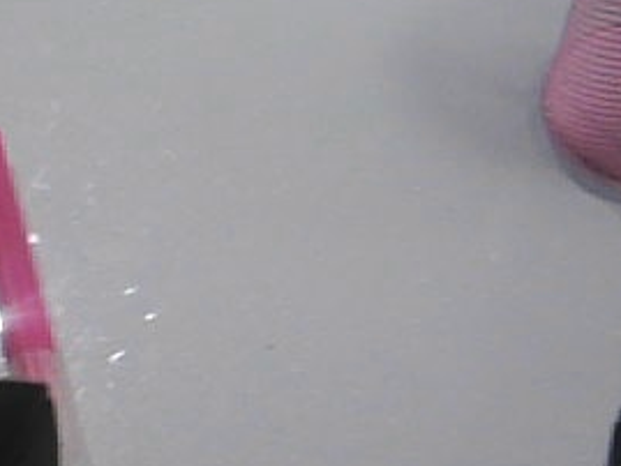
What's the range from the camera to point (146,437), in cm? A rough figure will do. Around 35cm.
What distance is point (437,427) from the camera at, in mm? It's roughly 353mm from the lens.
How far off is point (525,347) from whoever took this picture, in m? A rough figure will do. 0.37m.
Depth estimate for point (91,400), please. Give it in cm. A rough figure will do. That's 36cm.
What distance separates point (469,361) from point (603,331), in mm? Roughly 46mm in a straight line.
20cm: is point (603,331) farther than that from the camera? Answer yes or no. Yes.
